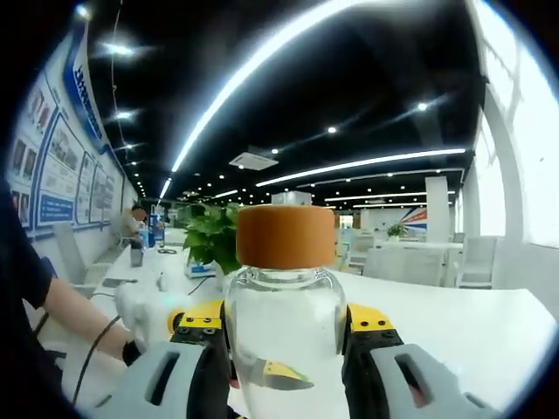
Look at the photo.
Q: Estimate the camera's range to point (148, 277).
A: about 22.8 inches
Q: what depth is the brown lid near (286, 236) at
A: about 2.9 inches
Q: What is the distance between the camera and point (173, 179)?
A: about 195.7 inches
Q: Point (260, 118) is how far from the camera?
A: about 110.1 inches
Q: Which of these two is further from the camera: point (314, 346), point (386, 204)?
A: point (386, 204)
Q: Point (176, 280) vs point (332, 369): is the first one farther from the camera? Return a boolean.
A: true
Q: The brown lid near (286, 236) from point (386, 204), distance?
A: about 208.1 inches
